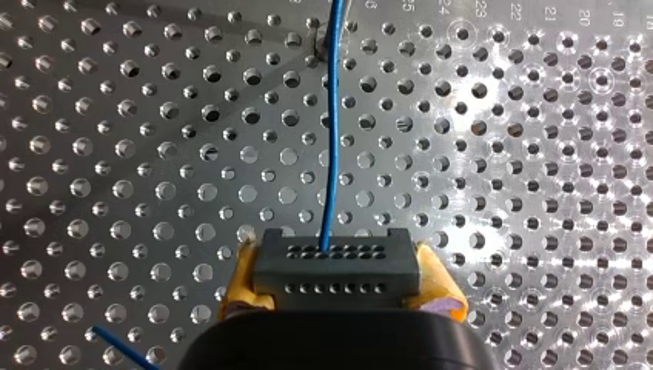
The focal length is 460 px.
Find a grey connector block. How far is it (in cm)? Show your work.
Position in the image: (361, 276)
Edge pixels: (254, 270), (417, 268)
Span in the image = √((417 − 254)² + (270 − 268)²) = 163 px
Actual span ≈ 4.1 cm
Depth = focal length × actual span / span in the image = 460 × 4.1 / 163 = 11.6 cm
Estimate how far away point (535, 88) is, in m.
0.253
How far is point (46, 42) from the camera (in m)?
0.228
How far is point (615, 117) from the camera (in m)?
0.257
